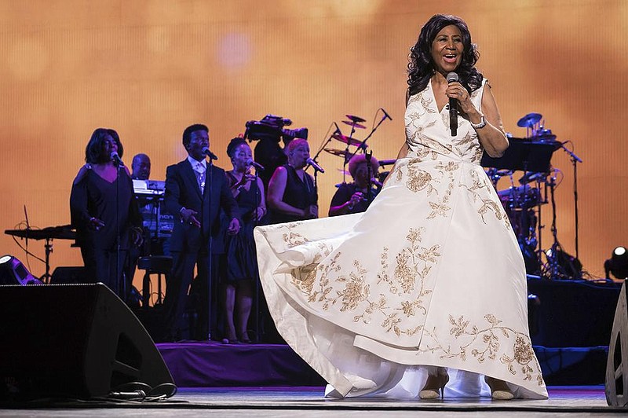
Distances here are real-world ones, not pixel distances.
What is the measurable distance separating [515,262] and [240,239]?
5.74m

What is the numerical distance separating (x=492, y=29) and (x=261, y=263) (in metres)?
7.98

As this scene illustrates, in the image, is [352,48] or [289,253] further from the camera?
[352,48]

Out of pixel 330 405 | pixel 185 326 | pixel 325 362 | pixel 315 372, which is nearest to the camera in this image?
pixel 330 405

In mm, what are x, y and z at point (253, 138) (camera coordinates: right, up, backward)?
(-467, 539, -13914)

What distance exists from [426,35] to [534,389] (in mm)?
1615

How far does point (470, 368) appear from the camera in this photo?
20.5 feet

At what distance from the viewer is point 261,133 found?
546 inches

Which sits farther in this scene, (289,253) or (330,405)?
(289,253)

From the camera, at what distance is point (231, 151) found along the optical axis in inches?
512

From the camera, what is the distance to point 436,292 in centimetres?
650

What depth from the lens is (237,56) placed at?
604 inches

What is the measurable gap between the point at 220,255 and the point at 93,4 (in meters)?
4.39

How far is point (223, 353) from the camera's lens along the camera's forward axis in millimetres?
10531

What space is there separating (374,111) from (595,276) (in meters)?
2.26

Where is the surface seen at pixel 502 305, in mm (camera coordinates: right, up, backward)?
(665, -340, -6418)

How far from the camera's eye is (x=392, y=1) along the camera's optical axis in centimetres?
1503

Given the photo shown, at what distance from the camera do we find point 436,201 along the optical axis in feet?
22.3

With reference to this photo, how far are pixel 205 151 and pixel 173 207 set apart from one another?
1.43ft

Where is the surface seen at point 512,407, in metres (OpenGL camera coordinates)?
(0.58, -0.57, -5.25)

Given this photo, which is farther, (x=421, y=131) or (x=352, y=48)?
(x=352, y=48)

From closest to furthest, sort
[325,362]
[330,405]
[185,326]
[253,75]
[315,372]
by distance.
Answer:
[330,405] → [325,362] → [315,372] → [185,326] → [253,75]

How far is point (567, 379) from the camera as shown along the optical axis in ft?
35.4
